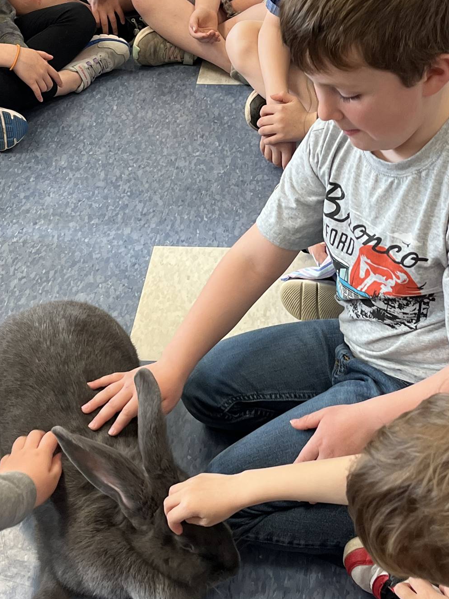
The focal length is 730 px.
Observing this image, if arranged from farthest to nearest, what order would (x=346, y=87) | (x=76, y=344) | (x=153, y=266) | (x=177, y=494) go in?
1. (x=153, y=266)
2. (x=76, y=344)
3. (x=177, y=494)
4. (x=346, y=87)

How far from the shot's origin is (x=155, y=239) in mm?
1627

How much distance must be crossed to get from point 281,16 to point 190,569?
0.73 meters

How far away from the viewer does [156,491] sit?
0.99m

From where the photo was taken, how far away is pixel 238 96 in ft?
6.61

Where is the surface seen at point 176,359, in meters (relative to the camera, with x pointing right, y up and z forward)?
(-0.07, -0.09, 1.09)

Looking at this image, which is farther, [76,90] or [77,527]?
[76,90]

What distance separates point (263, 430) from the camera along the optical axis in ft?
3.62

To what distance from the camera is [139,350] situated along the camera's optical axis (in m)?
1.39

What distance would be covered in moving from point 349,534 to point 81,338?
1.66 ft

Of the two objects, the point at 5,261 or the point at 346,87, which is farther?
the point at 5,261

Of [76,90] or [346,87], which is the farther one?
[76,90]

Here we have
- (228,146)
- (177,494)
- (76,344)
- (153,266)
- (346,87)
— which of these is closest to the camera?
(346,87)

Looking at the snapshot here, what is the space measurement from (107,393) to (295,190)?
0.40m

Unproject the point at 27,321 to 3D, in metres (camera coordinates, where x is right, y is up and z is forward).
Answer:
(-0.32, -0.04, 1.20)

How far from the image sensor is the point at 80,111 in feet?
6.63

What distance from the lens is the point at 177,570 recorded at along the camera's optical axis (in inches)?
39.9

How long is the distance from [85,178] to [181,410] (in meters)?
0.75

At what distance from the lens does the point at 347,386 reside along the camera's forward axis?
3.46ft

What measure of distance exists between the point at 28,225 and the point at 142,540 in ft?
3.01

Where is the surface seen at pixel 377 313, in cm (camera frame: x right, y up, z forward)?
(21, -2, 98)

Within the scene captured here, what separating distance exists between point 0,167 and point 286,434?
1.17 meters

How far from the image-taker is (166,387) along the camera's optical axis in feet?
3.57
